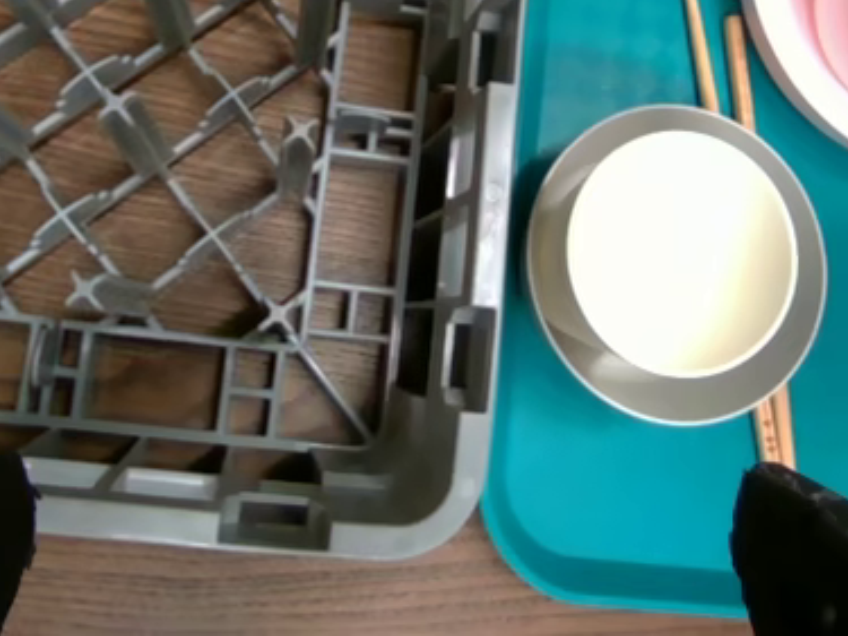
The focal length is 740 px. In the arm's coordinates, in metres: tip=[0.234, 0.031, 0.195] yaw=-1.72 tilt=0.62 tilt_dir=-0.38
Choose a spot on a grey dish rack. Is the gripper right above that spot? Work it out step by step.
Grey dish rack: pixel (340, 478)
Spot straight below the gripper: (304, 388)
Offset right in the picture ≈ 0.009 m
Offset up in the picture ≈ -0.026 m
Picture right, in the arm's axes = (cos(yaw), sin(yaw)) = (cos(-1.72), sin(-1.72)) = (-0.149, -0.989)
Picture up, in the arm's axes = (-sin(yaw), cos(yaw)) = (0.989, -0.149)
Move = offset right × picture right + offset up × picture up = 0.009 × (-0.149, -0.989) + (-0.026) × (0.989, -0.149) = (-0.027, -0.005) m
New position = tip + move = (0.234, 0.031) + (-0.027, -0.005) = (0.207, 0.026) m
Distance to move = √((-0.027)² + (-0.005)²) = 0.027 m
Lined up (within 0.02 m)? 0.027 ≥ 0.02, so no
